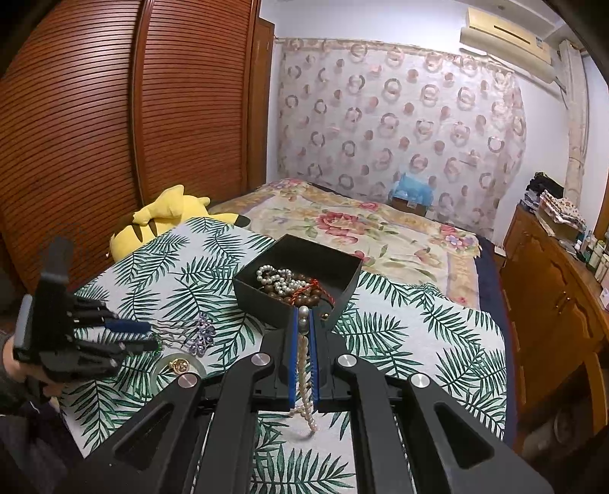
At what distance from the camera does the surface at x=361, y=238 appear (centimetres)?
108.3 centimetres

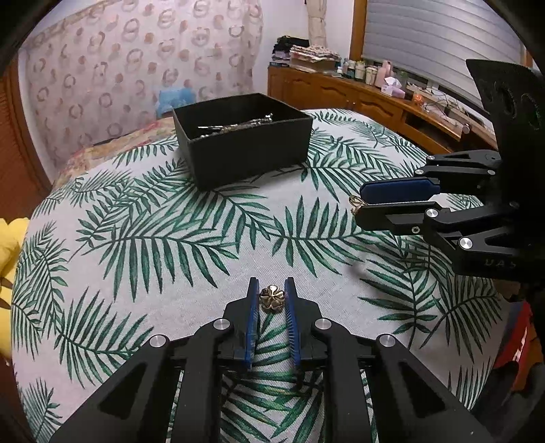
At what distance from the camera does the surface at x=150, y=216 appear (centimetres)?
17.2 centimetres

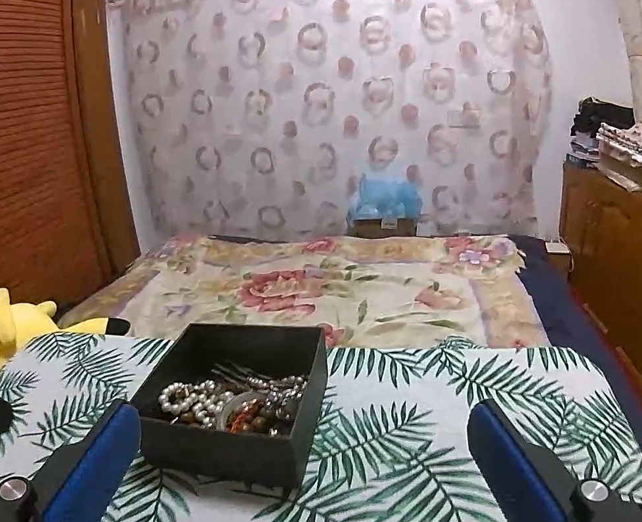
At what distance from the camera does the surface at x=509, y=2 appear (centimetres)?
160.6 centimetres

